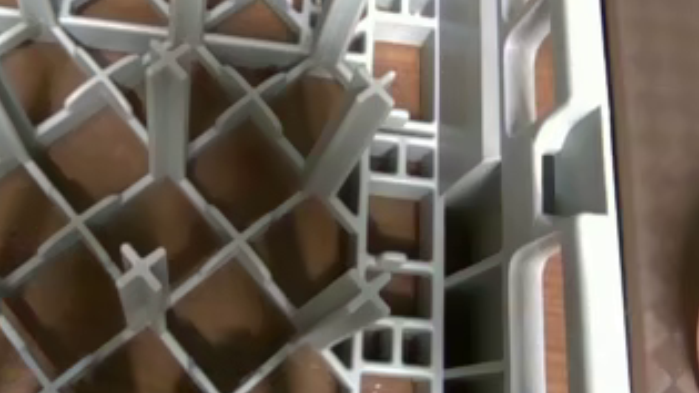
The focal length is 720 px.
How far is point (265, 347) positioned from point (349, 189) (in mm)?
65

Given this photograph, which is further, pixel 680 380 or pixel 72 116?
pixel 680 380

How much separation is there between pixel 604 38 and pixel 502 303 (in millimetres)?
155

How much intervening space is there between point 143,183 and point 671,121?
217 mm

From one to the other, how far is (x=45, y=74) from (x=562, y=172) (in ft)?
0.607

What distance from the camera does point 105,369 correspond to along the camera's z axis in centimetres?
23.4

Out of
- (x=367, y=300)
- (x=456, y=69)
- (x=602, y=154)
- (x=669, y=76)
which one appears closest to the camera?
(x=367, y=300)

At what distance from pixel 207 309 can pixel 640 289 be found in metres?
0.164

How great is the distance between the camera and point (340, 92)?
0.932 ft

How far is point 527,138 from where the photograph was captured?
0.705ft

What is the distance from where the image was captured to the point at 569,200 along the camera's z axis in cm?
20.0

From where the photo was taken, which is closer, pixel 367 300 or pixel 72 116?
pixel 367 300

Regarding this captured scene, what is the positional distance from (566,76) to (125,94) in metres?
0.156

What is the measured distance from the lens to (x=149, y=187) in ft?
0.815

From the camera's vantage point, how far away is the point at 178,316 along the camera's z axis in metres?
0.245

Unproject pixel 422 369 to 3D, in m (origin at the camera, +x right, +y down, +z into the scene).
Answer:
(0.024, 0.058, 0.248)

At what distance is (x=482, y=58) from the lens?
24.6cm

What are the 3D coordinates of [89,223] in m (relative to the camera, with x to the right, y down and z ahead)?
(-0.088, 0.009, 0.234)

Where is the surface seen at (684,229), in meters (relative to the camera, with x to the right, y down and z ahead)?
(0.130, 0.013, 0.302)

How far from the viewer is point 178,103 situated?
19.2 centimetres

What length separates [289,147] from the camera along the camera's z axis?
262 mm

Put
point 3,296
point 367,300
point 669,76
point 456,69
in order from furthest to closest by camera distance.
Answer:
point 669,76
point 456,69
point 3,296
point 367,300

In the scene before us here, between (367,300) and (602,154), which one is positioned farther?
(602,154)
